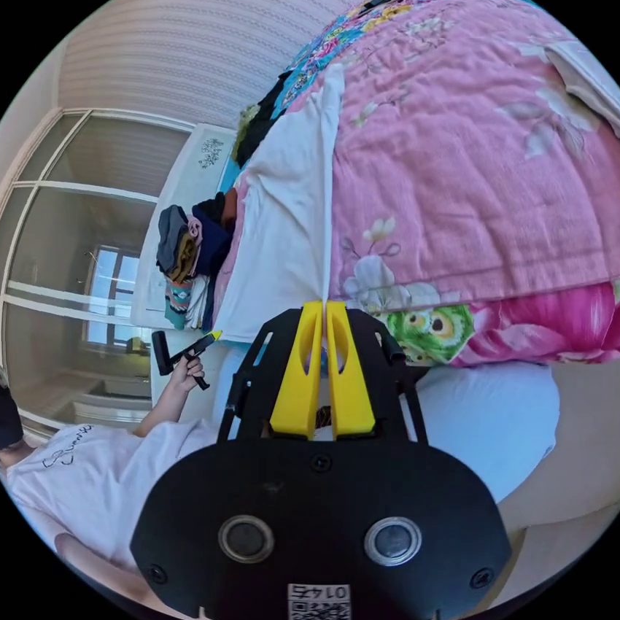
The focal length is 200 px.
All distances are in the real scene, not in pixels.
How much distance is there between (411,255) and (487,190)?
0.082 meters

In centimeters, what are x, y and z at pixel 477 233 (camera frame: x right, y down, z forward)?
(11.9, -5.4, 10.9)

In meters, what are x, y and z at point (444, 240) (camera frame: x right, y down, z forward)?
(0.103, -0.053, 0.130)

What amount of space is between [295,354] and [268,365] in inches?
0.49

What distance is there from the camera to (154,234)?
1025 mm

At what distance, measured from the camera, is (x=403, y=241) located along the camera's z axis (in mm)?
160

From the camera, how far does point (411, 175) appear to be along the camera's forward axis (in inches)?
6.00

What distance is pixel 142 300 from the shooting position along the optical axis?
98.7cm

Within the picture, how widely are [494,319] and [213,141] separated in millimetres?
1989

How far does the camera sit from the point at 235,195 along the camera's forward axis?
29.42 inches

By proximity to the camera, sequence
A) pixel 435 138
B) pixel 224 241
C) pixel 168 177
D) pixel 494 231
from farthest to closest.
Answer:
pixel 168 177
pixel 224 241
pixel 435 138
pixel 494 231

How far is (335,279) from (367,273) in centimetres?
4.7

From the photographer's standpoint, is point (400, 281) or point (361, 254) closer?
point (400, 281)

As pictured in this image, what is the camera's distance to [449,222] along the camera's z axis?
0.125m

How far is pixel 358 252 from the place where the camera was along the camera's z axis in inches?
8.00

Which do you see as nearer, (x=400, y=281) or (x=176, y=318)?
(x=400, y=281)

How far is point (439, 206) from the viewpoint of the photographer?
5.16 inches

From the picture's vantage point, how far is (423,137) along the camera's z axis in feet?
0.438

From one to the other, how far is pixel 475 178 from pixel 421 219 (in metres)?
0.059

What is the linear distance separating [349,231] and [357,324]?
15.3 centimetres

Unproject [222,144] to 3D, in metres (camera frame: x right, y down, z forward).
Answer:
(-0.733, -1.334, 1.255)

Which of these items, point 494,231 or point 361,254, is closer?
point 494,231

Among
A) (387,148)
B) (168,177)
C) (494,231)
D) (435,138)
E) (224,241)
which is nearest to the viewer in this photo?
(494,231)
